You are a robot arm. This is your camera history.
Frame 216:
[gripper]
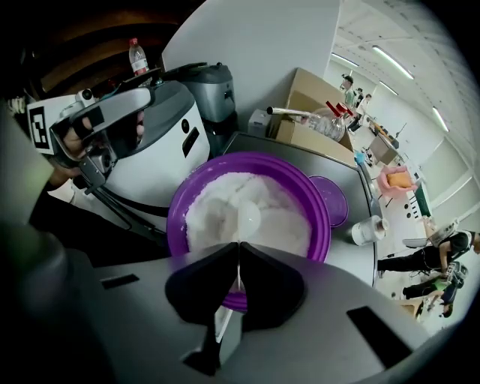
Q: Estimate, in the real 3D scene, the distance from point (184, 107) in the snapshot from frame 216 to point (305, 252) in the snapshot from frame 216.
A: Somewhere around 51.9 cm.
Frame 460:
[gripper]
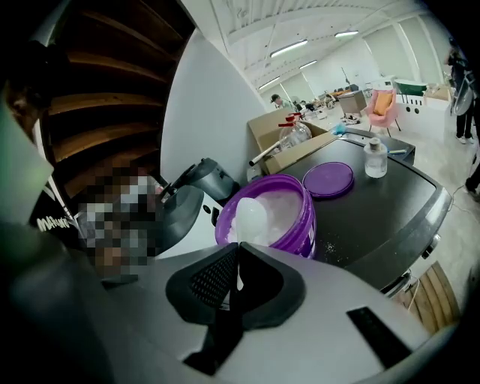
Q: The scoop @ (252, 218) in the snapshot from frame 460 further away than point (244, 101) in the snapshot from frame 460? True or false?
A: False.
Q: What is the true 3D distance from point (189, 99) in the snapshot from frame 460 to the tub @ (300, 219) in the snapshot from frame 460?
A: Around 153.1 cm, point to point.
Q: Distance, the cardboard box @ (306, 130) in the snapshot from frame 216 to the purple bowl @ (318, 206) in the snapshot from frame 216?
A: Approximately 57.7 cm.
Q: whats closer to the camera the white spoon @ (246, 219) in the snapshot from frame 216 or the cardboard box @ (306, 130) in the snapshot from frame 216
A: The white spoon is closer to the camera.
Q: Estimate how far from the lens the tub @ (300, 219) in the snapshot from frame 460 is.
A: Approximately 12.1 cm.
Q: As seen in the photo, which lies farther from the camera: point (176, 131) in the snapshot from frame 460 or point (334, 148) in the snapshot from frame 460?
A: The farther one is point (176, 131) in the snapshot from frame 460.
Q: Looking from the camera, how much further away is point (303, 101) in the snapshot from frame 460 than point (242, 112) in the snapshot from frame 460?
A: It's 304.9 cm farther away.
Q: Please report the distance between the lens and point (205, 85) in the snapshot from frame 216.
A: It's about 57.1 cm away.
